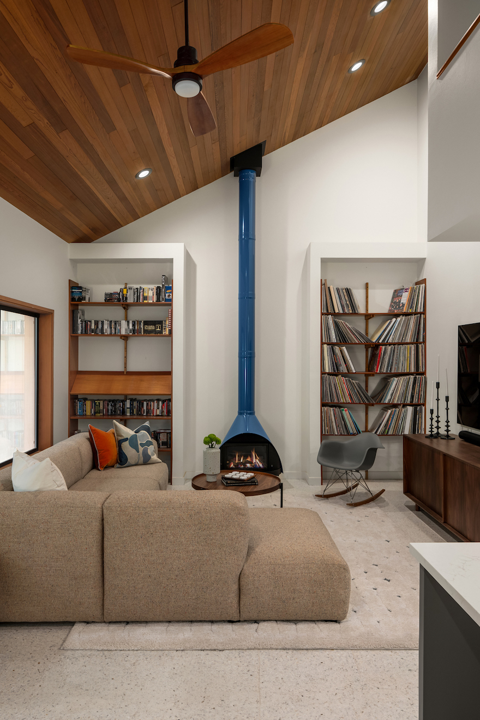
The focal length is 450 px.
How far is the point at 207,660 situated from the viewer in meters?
1.95

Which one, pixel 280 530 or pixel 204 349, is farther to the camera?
pixel 204 349

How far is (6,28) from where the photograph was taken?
2133 millimetres

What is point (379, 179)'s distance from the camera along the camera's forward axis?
5.06 meters

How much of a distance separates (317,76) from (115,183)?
2.00m

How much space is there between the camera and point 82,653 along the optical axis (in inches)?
79.0

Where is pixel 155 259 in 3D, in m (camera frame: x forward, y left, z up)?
(4.82, 0.91, 1.07)

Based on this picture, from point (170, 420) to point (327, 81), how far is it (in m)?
3.72

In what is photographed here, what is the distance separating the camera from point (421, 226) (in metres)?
4.96

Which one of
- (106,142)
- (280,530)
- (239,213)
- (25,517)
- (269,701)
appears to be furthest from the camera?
(239,213)

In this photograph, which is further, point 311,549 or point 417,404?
point 417,404

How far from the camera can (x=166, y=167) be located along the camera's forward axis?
13.7 feet

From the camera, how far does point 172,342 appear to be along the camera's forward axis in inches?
186

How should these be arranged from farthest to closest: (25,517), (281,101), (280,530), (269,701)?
(281,101) → (280,530) → (25,517) → (269,701)

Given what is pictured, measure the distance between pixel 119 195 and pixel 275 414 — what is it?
110 inches

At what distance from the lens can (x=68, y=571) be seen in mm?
2137

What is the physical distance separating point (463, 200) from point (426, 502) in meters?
2.70

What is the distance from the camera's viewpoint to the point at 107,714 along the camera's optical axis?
1.65m

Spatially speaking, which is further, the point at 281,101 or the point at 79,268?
the point at 79,268

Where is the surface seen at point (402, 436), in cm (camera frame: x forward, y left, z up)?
(486, -175, -82)

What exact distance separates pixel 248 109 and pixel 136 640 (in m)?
4.00

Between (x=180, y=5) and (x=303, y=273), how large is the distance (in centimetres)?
295

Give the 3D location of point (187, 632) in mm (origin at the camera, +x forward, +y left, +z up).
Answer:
(2137, 247, -1292)
